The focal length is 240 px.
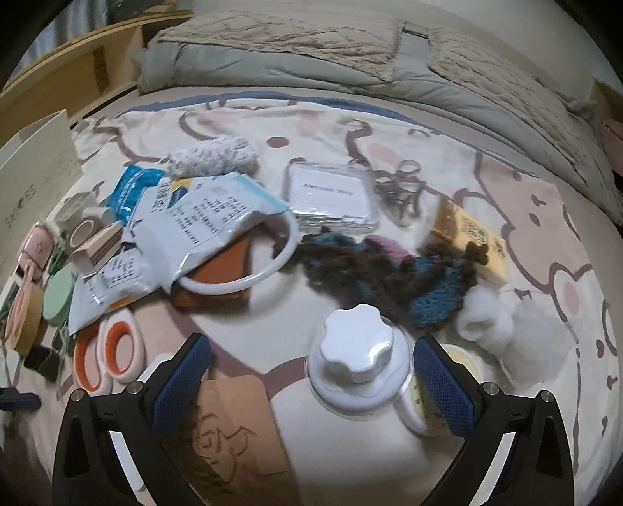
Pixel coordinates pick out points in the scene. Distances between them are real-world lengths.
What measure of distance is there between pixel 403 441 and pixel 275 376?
0.065 m

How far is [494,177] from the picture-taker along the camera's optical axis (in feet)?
0.653

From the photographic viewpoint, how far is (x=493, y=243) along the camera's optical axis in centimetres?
11.9

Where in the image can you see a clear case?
[331,195]

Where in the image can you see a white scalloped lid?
(358, 350)

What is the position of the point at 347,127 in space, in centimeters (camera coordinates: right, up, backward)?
(3.7, 14.4, -21.2)

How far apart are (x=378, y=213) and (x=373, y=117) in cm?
15.4

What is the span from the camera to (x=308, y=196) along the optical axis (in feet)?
0.497

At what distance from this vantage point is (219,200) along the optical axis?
0.425 ft

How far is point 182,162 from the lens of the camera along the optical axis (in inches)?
5.96

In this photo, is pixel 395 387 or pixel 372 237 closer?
pixel 395 387

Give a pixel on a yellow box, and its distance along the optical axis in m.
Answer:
[471, 234], 0.122 m

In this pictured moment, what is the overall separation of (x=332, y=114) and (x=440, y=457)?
297mm

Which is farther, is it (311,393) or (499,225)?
(499,225)

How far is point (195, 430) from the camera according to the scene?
0.077 meters

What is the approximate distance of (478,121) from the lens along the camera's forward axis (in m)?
0.355

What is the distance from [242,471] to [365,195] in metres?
0.174

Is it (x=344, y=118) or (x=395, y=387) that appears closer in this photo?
(x=395, y=387)

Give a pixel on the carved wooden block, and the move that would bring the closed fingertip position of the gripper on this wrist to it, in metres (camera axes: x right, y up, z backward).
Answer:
(234, 428), offset (-0.033, -0.029, 0.048)

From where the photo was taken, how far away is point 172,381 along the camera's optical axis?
6.9 cm

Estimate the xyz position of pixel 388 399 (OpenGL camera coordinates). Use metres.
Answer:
(0.034, -0.057, -0.091)
